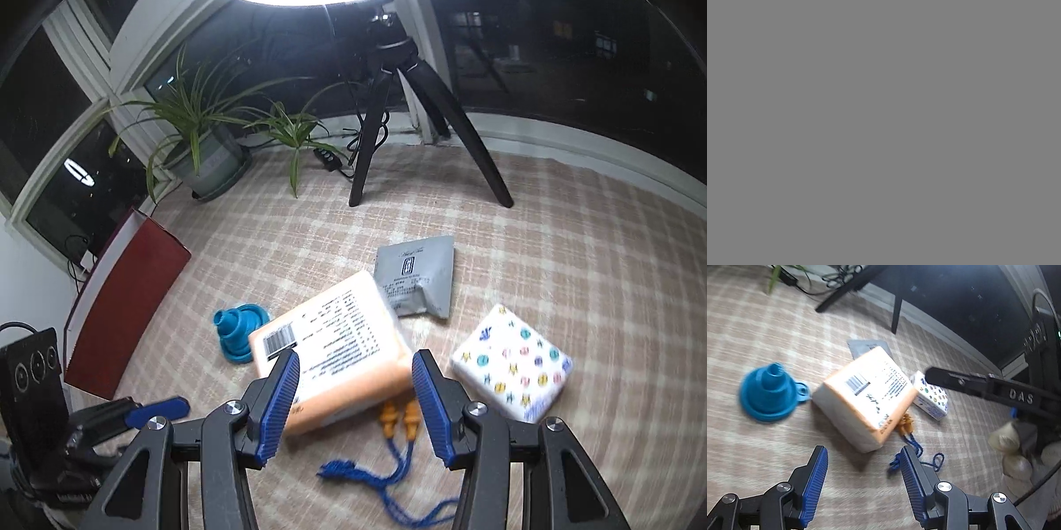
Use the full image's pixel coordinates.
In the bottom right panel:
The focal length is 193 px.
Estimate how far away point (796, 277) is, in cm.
31.9
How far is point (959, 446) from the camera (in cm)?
31.3
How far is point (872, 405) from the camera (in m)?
0.189
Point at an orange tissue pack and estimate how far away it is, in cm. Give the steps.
Location: (864, 396)
Edges: (841, 368), (894, 429)
Span in pixels = √((894 - 841)² + (429 - 368)²) = 81 px
Physical span ≈ 8.1 cm
Distance = focal length × physical span / span in pixels = 193 × 8.1 / 81 = 19.3 cm
